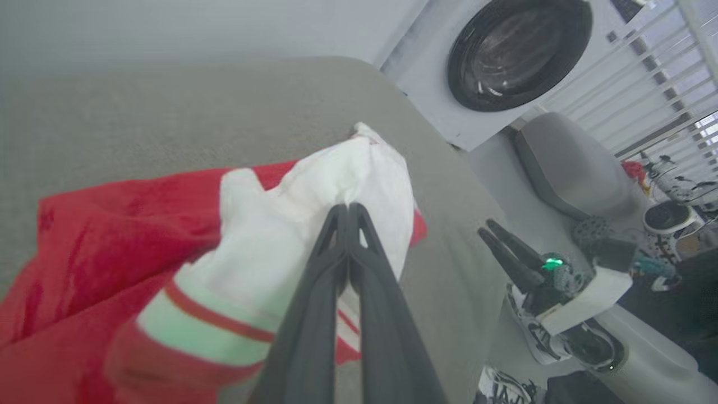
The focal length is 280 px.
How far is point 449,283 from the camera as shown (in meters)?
0.333

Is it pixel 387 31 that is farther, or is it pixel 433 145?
pixel 387 31

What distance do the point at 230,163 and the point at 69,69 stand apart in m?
0.340

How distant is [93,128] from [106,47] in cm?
27.1

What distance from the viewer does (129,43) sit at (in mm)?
395

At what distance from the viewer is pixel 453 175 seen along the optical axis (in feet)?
1.542

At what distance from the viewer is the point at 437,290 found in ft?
1.037

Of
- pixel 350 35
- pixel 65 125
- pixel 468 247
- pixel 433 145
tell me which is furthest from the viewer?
pixel 350 35

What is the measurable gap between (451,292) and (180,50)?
21.91 inches

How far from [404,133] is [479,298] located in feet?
0.869

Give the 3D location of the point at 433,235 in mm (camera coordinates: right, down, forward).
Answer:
(101, 56, 357)

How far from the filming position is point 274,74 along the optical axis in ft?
1.185

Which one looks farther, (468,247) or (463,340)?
(468,247)

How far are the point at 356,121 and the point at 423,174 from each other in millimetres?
127

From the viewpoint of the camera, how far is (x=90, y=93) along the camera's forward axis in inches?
8.94

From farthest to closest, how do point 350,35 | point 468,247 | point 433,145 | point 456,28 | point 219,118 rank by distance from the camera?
point 456,28
point 350,35
point 433,145
point 468,247
point 219,118

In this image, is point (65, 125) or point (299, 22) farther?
point (299, 22)

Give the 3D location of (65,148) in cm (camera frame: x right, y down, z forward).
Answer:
(-21.3, -3.2, 19.5)

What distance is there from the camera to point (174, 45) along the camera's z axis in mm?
442

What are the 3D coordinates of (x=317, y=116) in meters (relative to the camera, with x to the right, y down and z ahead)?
(-0.048, -0.097, 0.354)

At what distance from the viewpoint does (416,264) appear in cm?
31.3

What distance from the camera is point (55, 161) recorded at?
18.7 centimetres

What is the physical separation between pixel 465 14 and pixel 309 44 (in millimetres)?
626
